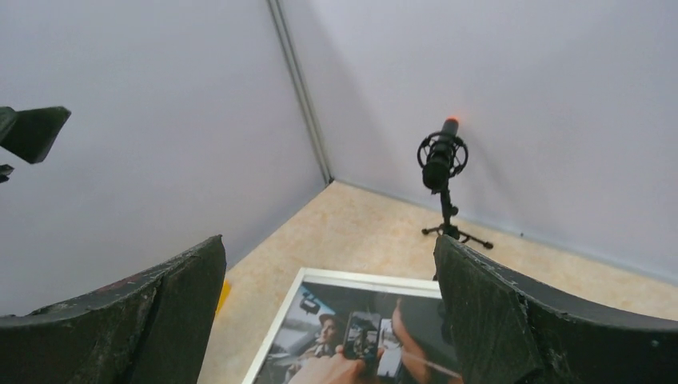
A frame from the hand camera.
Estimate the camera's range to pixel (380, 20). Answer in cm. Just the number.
76.2
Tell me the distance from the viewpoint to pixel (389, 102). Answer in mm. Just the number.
878
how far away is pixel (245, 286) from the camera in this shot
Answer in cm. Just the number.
89.9
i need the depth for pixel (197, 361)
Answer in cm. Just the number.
11.6
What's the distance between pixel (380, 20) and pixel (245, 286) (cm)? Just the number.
72.2
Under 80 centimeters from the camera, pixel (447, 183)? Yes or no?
Yes.
